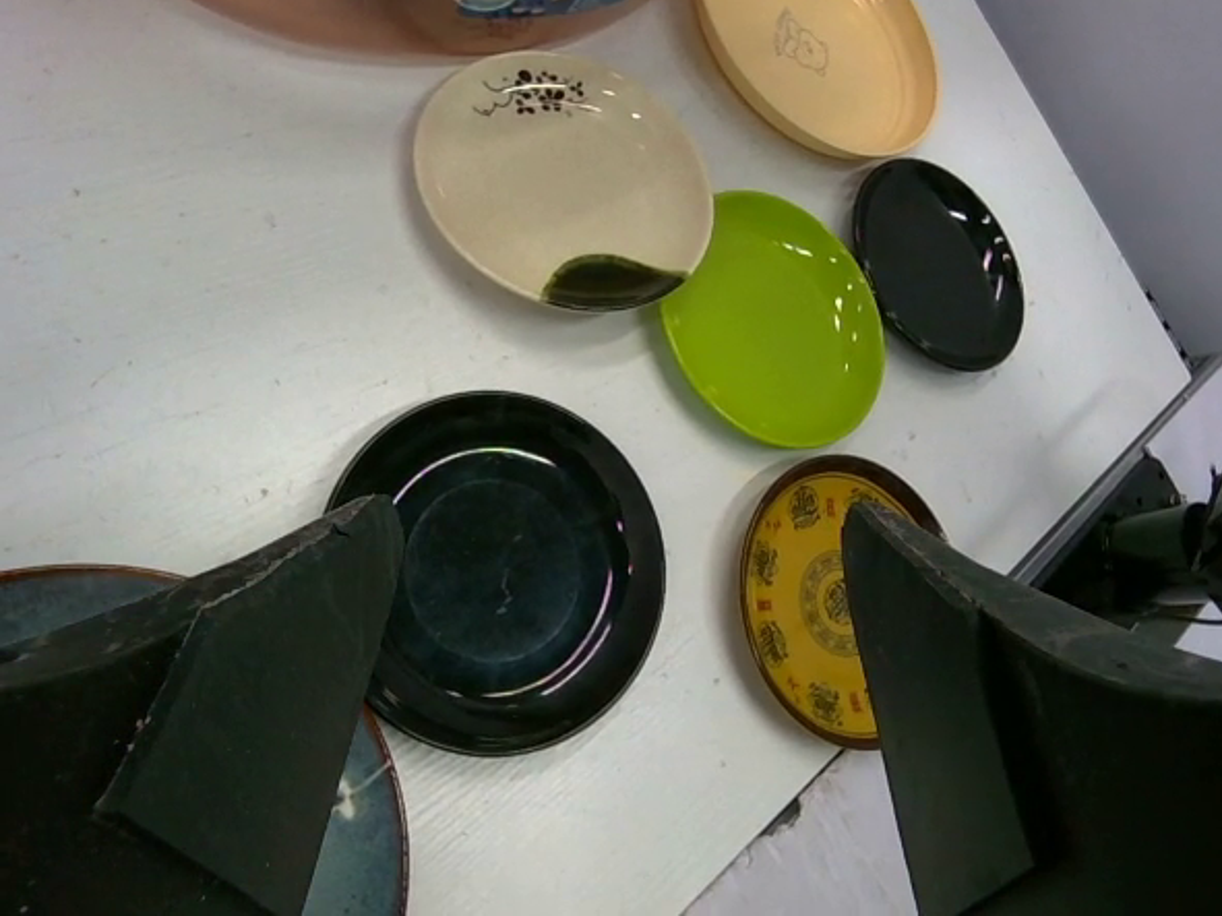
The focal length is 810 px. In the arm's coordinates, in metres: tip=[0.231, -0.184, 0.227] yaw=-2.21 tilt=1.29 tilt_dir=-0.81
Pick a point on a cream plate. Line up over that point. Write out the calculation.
Cream plate: at (563, 180)
Spot straight below the gripper: (379, 632)
Gap right in the image ≈ 0.063 m
Gap up in the image ≈ 0.230 m
Image right, in the arm's axes = (cos(yaw), sin(yaw)) = (cos(-2.21), sin(-2.21)) = (-0.597, -0.803)
Image up, in the arm's axes = (-sin(yaw), cos(yaw)) = (0.803, -0.597)
Move = gap right · image right + gap up · image up = 0.063 · (-0.597, -0.803) + 0.230 · (0.803, -0.597) = (0.147, -0.188) m
Goal = tip + move = (0.231, -0.184) + (0.147, -0.188) = (0.378, -0.372) m
Length of the move = √(0.147² + (-0.188)²) = 0.239 m
Lined up before the move (within 0.02 m)? 0.239 ≥ 0.02, so no
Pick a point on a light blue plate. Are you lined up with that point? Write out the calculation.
Light blue plate: at (360, 879)
Spot straight below the gripper: (379, 632)
Gap right in the image ≈ -0.001 m
Gap up in the image ≈ -0.086 m
Image right, in the arm's axes = (cos(yaw), sin(yaw)) = (cos(-2.21), sin(-2.21)) = (-0.597, -0.803)
Image up, in the arm's axes = (-sin(yaw), cos(yaw)) = (0.803, -0.597)
Move = gap right · image right + gap up · image up = -0.001 · (-0.597, -0.803) + (-0.086) · (0.803, -0.597) = (-0.068, 0.052) m
Goal = tip + move = (0.231, -0.184) + (-0.068, 0.052) = (0.163, -0.132) m
Length of the move = √((-0.068)² + 0.052²) = 0.086 m
Lined up (within 0.02 m)? 0.086 ≥ 0.02, so no
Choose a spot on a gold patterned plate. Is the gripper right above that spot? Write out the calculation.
Gold patterned plate: at (792, 584)
Spot straight below the gripper: (379, 632)
Gap right in the image ≈ 0.205 m
Gap up in the image ≈ 0.035 m
Image right, in the arm's axes = (cos(yaw), sin(yaw)) = (cos(-2.21), sin(-2.21)) = (-0.597, -0.803)
Image up, in the arm's axes = (-sin(yaw), cos(yaw)) = (0.803, -0.597)
Move = gap right · image right + gap up · image up = 0.205 · (-0.597, -0.803) + 0.035 · (0.803, -0.597) = (-0.094, -0.186) m
Goal = tip + move = (0.231, -0.184) + (-0.094, -0.186) = (0.137, -0.370) m
Length of the move = √((-0.094)² + (-0.186)²) = 0.208 m
Lined up (within 0.02 m)? 0.208 ≥ 0.02, so no
